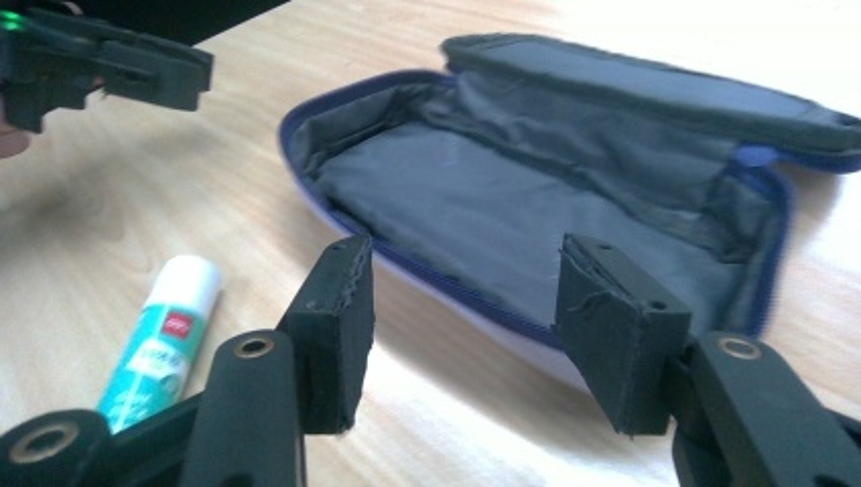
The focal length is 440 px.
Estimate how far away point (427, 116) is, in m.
0.270
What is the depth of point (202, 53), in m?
0.269
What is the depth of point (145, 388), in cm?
15.7
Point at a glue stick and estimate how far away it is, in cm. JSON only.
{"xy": [151, 374], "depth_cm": 16.1}
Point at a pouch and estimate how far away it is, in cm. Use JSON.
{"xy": [506, 153], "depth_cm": 24.2}
